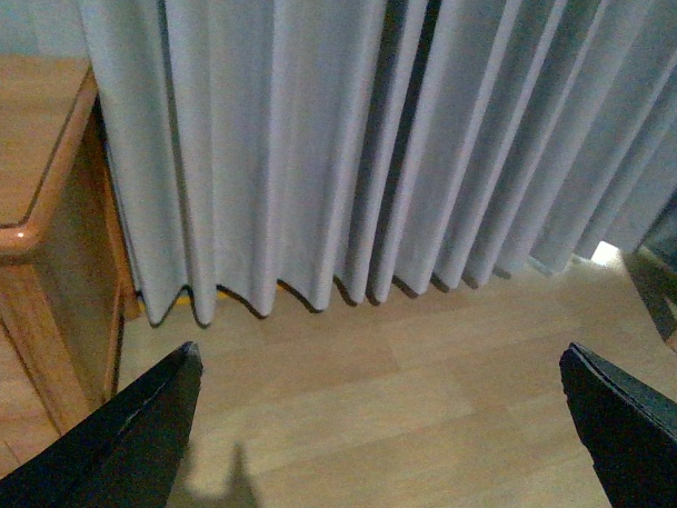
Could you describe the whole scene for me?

Long, pale grey-blue curtains hang in folds across the back, ending just above a light brown floor. A piece of wooden furniture with a rounded top edge stands on the left. Two dark gripper fingers reach in from the lower corners.

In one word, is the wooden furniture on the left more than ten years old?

Unknown

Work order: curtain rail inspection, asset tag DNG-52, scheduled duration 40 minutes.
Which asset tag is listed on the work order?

DNG-52

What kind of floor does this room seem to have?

A light brown, wood-look floor

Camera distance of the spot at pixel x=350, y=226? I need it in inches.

Roughly 36 inches

